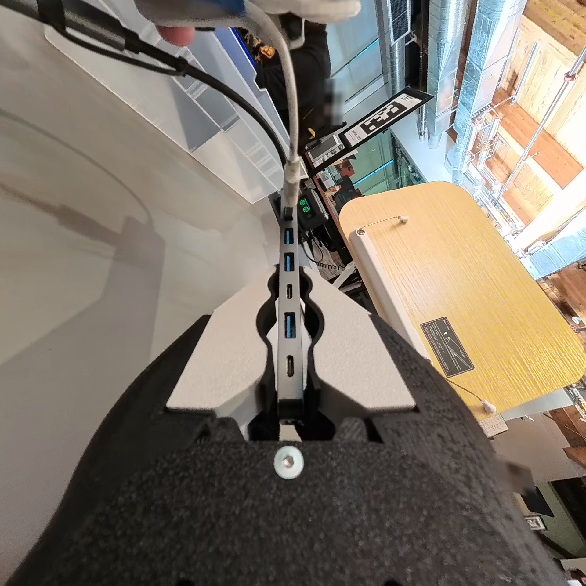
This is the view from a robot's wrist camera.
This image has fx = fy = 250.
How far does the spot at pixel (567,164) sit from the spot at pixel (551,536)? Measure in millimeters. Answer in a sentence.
They're about 6372 mm apart.

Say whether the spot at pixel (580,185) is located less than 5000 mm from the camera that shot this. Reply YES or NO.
YES

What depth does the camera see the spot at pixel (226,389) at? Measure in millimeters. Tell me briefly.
68 mm, roughly.

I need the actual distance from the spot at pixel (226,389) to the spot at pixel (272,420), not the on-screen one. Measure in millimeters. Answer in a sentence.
It's about 43 mm.

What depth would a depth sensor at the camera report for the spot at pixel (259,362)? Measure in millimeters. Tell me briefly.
Around 76 mm.

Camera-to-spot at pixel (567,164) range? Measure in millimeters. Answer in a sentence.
It's 3105 mm away.

